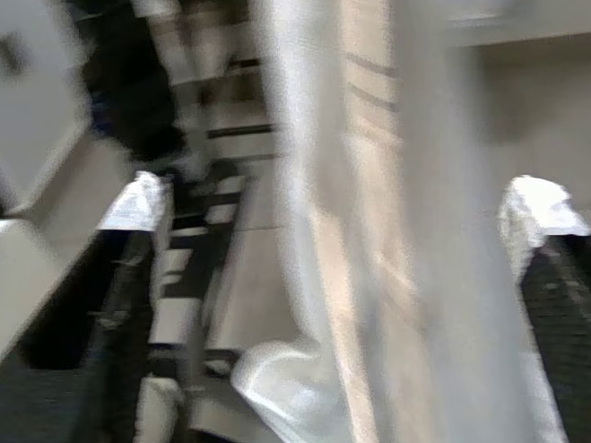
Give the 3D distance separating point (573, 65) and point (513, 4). roughly 66.1 centimetres
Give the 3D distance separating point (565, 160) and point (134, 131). roughly 102.8 centimetres
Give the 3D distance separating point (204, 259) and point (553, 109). roughly 113.5 centimetres
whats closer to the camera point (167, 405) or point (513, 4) Point (167, 405) is nearer the lens.
